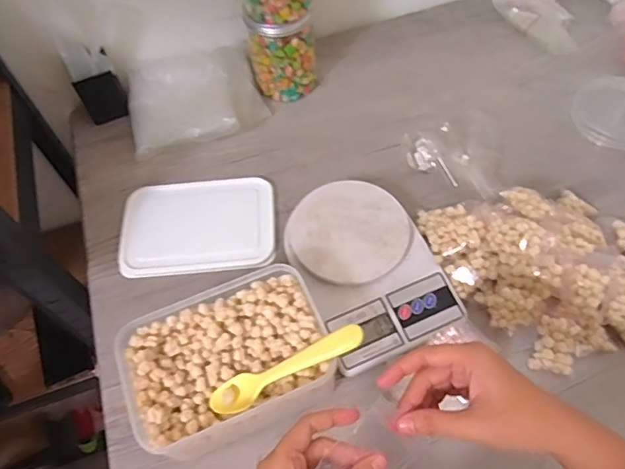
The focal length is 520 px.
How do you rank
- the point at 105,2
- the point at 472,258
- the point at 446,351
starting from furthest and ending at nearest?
1. the point at 105,2
2. the point at 472,258
3. the point at 446,351

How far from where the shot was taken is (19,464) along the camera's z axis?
1.120m

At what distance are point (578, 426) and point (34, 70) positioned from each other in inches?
30.47

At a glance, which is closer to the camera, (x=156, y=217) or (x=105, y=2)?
(x=156, y=217)

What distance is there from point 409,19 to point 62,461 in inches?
45.88

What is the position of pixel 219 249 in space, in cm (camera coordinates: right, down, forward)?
(-11.1, 1.8, 62.3)

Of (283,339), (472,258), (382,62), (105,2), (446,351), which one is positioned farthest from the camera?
(382,62)

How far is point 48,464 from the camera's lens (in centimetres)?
115.0

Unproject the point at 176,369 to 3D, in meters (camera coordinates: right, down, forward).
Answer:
(-0.128, 0.128, 0.490)

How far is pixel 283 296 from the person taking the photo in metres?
0.508

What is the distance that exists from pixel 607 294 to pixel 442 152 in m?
0.248

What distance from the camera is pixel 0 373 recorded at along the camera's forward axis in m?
0.862

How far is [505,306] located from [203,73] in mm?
494

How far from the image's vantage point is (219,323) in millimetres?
499

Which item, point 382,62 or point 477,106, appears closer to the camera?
point 477,106

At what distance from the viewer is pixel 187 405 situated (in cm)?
47.5

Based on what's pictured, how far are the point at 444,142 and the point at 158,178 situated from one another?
1.234 ft

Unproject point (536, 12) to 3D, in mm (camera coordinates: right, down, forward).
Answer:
(335, -333, 779)

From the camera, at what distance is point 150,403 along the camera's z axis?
0.466 m

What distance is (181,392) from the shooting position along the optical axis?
0.477 meters

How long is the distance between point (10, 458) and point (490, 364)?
3.748 ft

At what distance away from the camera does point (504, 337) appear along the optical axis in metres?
0.540

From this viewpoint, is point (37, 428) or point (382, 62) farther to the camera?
point (37, 428)
